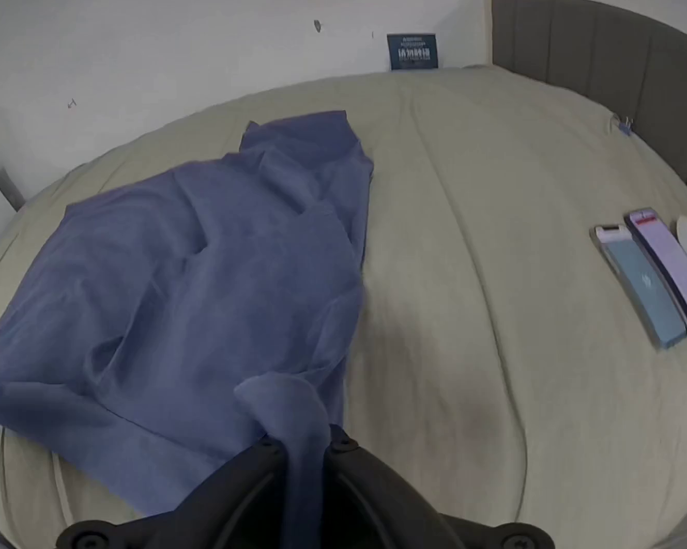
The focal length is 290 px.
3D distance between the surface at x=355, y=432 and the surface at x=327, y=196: 208 mm
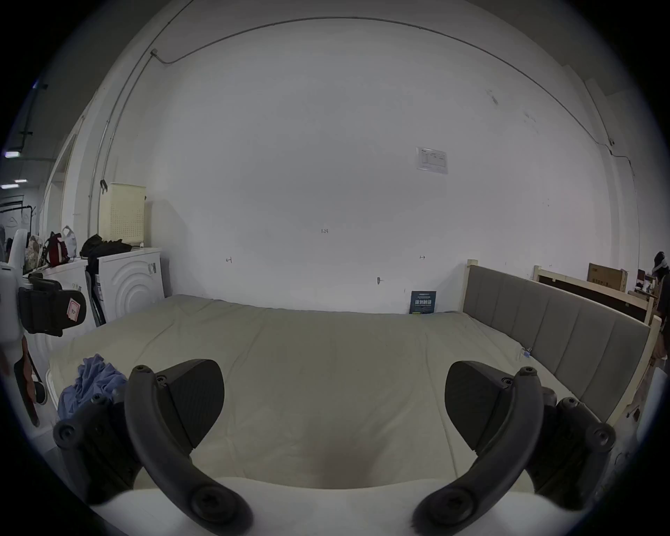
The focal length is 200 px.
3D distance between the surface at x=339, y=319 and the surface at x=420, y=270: 586 mm
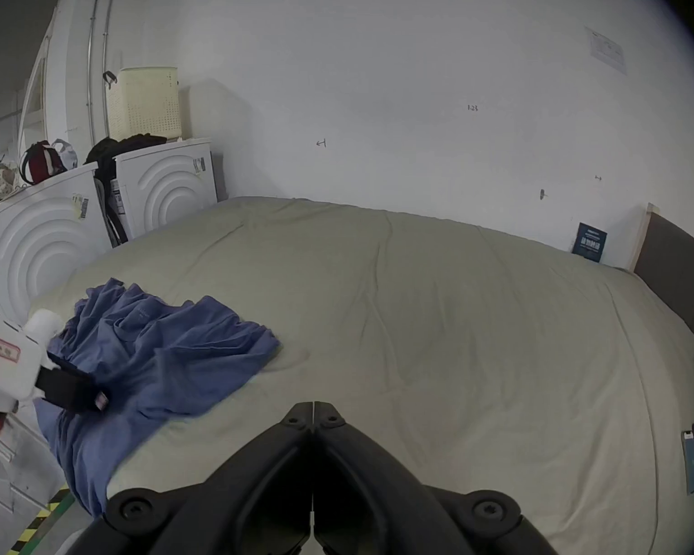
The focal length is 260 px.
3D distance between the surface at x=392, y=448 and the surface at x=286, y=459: 195 mm
